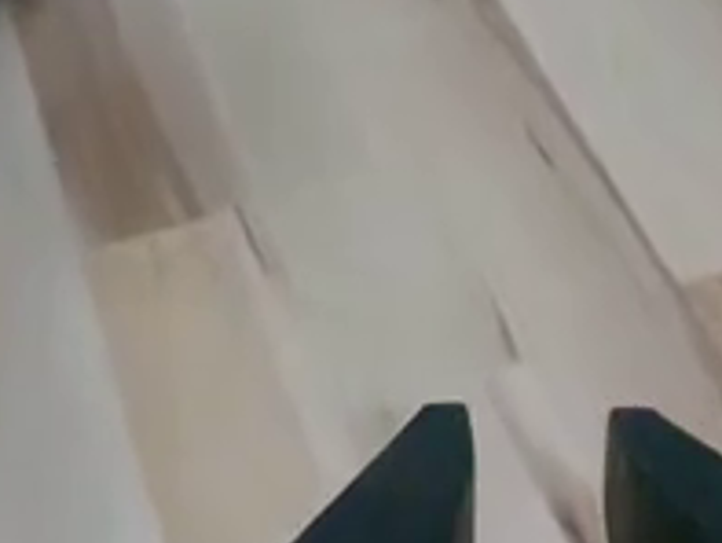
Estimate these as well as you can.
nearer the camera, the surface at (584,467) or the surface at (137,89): The surface at (584,467)
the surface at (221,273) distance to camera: 0.28 m
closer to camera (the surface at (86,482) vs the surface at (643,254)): The surface at (86,482)
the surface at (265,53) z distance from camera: 0.32 m
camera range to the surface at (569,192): 0.30 m
